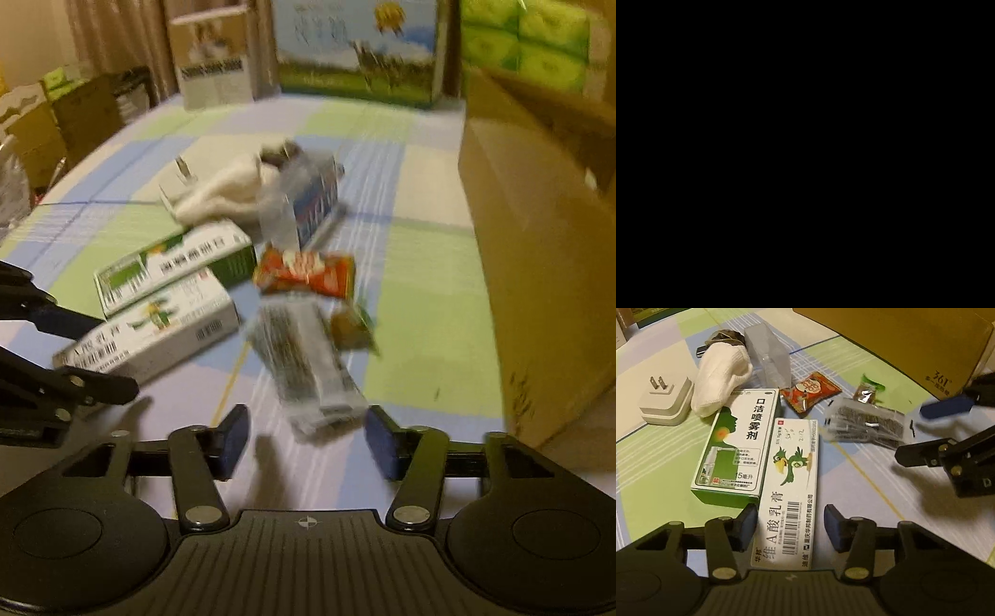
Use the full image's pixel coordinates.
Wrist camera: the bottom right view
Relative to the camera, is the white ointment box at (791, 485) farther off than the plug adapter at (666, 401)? no
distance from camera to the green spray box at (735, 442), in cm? approximately 17.8 cm
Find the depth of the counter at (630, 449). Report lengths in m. approximately 0.206 m
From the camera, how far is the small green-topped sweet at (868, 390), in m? approximately 0.235 m
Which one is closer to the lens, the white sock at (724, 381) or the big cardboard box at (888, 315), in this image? the white sock
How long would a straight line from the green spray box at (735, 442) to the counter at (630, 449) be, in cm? approximately 15.0 cm
